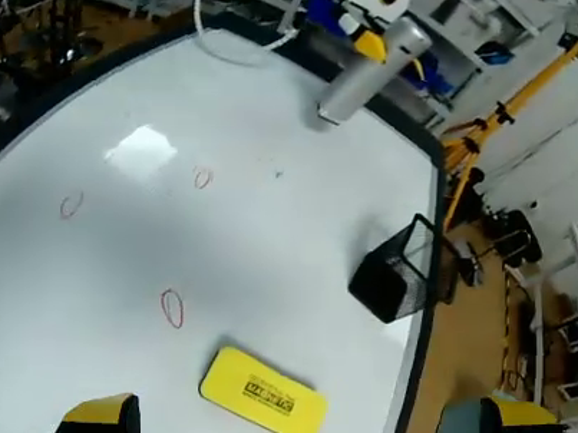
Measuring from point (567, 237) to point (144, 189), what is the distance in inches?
102.03

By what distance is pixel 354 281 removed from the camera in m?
0.34

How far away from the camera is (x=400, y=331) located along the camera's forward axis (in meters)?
0.34

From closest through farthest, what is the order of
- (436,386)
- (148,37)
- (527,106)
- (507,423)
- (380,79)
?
1. (507,423)
2. (380,79)
3. (148,37)
4. (436,386)
5. (527,106)

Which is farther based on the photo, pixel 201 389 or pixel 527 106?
pixel 527 106

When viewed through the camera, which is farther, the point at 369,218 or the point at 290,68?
the point at 290,68

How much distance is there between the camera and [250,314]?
0.915ft

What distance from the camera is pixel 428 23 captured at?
1.36m

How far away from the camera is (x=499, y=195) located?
2305 mm

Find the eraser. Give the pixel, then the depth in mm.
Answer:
[263,395], 215 mm

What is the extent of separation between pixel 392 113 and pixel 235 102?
1.271ft

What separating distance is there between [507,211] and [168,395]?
305.7 cm

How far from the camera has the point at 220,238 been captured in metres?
0.31

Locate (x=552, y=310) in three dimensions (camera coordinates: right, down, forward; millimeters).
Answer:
(2981, 905, 2321)

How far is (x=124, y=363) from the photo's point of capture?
0.21 meters

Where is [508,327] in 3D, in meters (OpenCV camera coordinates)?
(1.641, 0.760, 1.706)

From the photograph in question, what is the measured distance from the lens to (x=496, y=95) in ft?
5.76

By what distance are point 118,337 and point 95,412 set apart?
0.600 ft
